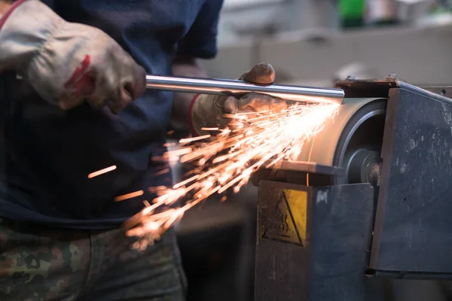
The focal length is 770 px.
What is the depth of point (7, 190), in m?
1.400
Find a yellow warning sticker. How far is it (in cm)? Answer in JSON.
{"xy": [288, 217], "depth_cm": 124.3}
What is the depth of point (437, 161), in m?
1.365
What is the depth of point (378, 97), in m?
1.338
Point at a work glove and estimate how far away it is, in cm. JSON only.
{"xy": [235, 104], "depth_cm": 139.8}
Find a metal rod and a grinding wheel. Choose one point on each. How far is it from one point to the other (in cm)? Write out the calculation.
Metal rod: pixel (244, 89), depth ≈ 133.8 cm
Grinding wheel: pixel (351, 141), depth ≈ 136.5 cm
Offset across the image ≈ 20.9 cm
Depth offset = 136.5 - 133.8 = 2.7 cm
Straight-line distance = √(offset across the image² + depth offset²) = √(20.9² + 2.7²) = 21.1 cm
